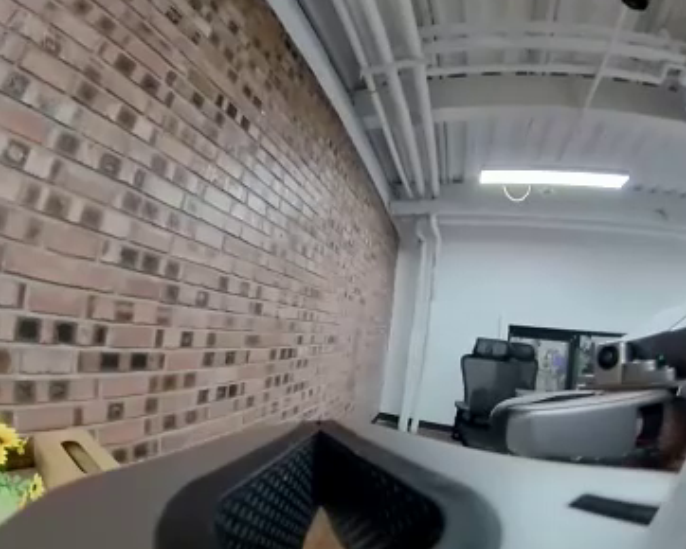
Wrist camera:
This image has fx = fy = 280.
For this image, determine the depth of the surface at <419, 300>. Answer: 3.16 meters
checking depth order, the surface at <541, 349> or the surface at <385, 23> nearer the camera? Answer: the surface at <385, 23>
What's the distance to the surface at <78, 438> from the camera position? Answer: 0.37 meters
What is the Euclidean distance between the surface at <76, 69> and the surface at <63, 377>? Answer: 0.63 meters
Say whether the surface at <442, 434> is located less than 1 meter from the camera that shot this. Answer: no
